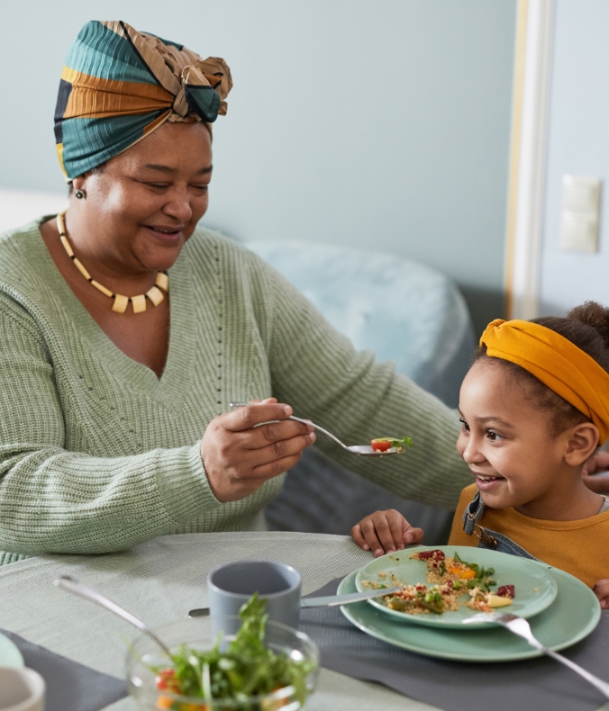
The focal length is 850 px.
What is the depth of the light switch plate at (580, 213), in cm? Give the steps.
Edge pixels: (583, 176), (578, 251)
Physical size parallel to the image plane ≈ 16.5 cm
Size in pixels = √((583 - 578)² + (251 - 176)²) = 75 px
Distance = focal length × physical size / size in pixels = 850 × 16.5 / 75 = 187.0 cm
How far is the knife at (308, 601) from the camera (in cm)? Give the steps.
Edge pixels: (189, 615), (400, 590)
Physical size parallel to the image plane ≈ 21.8 cm
Size in pixels = √((400 - 189)² + (615 - 590)²) = 212 px
Distance = focal length × physical size / size in pixels = 850 × 21.8 / 212 = 87.4 cm
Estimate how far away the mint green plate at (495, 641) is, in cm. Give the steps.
Edge pixels: (341, 613), (600, 608)
Physical size parallel to the image plane ≈ 25.5 cm
Size in pixels = √((600 - 341)² + (613 - 608)²) = 259 px
Distance = focal length × physical size / size in pixels = 850 × 25.5 / 259 = 83.7 cm
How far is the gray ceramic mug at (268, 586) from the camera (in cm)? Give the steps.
Edge pixels: (208, 593), (300, 593)
Physical size parallel to the image plane ≈ 8.7 cm
Size in pixels = 300 - 208 = 92 px
Distance = focal length × physical size / size in pixels = 850 × 8.7 / 92 = 80.4 cm
